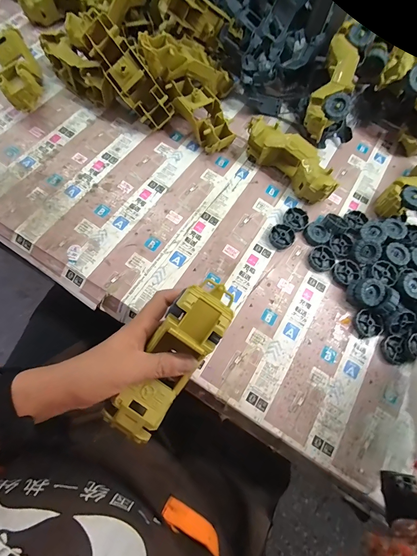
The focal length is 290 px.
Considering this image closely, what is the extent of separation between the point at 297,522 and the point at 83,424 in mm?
920

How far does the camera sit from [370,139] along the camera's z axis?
0.547 m

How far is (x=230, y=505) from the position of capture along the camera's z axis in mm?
407

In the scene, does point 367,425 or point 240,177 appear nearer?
point 367,425

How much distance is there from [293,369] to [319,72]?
528 millimetres

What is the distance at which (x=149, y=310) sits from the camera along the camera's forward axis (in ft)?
1.007

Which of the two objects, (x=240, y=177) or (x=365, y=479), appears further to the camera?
(x=240, y=177)

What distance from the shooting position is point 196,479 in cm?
42.0

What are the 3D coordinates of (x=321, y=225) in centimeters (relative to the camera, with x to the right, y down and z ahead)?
(17.8, -8.3, 45.7)

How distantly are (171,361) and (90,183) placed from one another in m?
0.333

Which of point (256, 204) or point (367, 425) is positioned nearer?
point (367, 425)

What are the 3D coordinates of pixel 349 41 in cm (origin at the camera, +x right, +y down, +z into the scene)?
(21.9, -36.5, 44.7)

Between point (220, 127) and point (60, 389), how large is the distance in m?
0.431

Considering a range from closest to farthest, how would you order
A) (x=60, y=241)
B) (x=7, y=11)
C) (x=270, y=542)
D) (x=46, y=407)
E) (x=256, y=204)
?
(x=46, y=407), (x=60, y=241), (x=256, y=204), (x=7, y=11), (x=270, y=542)

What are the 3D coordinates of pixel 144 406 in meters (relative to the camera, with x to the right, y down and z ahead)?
(-0.061, 0.122, 0.276)

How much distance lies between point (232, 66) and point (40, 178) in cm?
44.4

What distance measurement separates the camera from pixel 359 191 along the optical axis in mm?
505

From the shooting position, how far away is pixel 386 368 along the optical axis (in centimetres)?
40.5

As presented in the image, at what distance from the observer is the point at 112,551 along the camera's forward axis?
23.9cm

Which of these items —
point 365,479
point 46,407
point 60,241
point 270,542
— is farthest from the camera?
point 270,542

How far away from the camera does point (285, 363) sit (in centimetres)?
38.9

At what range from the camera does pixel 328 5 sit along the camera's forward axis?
493mm

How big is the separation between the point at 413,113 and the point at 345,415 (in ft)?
1.656
